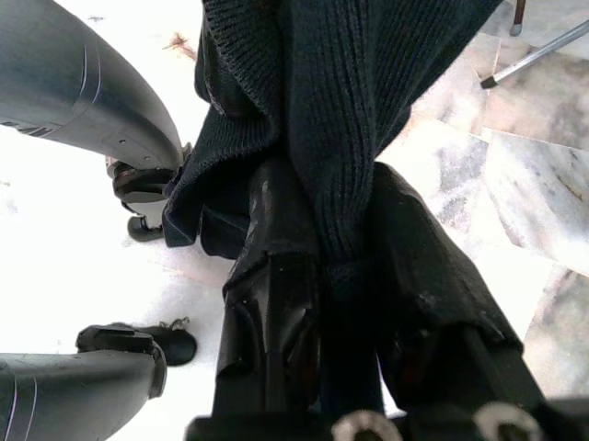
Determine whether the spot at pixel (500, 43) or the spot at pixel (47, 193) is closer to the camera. spot at pixel (47, 193)
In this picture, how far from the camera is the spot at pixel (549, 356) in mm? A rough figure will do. 763
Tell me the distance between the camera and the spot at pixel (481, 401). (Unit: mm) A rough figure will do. 66
